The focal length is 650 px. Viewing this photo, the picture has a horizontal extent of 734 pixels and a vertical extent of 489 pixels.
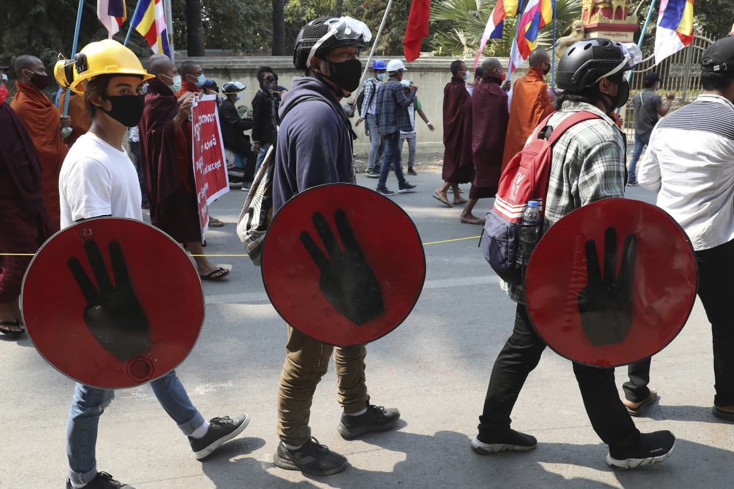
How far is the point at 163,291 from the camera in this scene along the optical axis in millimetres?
2246

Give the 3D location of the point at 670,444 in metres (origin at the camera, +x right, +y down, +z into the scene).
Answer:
(1.30, 0.86, 2.78)

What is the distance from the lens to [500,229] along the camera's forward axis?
2562 mm

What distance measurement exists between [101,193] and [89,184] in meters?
0.05

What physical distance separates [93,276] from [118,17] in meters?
5.84

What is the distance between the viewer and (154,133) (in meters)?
5.37

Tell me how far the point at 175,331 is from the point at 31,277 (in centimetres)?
50

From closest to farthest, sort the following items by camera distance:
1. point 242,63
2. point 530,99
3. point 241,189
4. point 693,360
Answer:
point 693,360 → point 530,99 → point 241,189 → point 242,63

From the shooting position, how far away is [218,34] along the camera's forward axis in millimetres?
20750

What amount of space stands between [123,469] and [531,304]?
1.93 meters

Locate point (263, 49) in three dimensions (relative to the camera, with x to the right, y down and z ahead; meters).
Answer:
(-4.47, -8.42, 27.98)

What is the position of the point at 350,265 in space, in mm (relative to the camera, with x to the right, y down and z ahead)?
(-59, 75, 2314)

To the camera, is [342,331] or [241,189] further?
[241,189]

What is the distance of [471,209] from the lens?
7.71 meters

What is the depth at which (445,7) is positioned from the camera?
18234 millimetres

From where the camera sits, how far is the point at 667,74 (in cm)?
1570

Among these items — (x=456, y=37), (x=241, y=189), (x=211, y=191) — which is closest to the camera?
(x=211, y=191)

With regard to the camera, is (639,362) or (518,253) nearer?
(518,253)

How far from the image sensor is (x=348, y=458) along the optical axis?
2955 mm

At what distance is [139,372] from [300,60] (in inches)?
54.4

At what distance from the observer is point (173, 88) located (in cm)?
593

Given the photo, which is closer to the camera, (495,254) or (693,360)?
(495,254)

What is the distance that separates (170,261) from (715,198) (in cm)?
238
